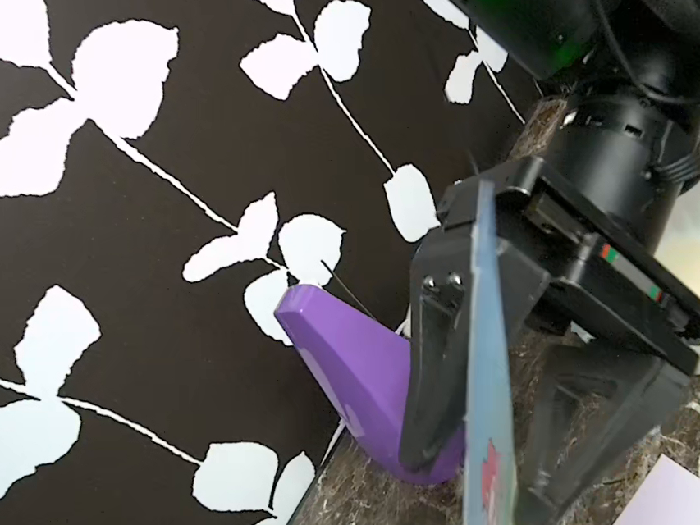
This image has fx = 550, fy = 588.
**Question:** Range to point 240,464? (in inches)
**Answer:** Looks like 24in.

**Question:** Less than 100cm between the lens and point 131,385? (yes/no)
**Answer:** Yes.

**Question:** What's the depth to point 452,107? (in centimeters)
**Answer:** It's 74cm away.

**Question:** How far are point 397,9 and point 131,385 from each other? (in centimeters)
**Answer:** Looks like 49cm.

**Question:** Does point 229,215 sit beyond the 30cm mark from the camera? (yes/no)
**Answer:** Yes.

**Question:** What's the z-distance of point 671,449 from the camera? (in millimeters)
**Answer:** I'd say 352mm.

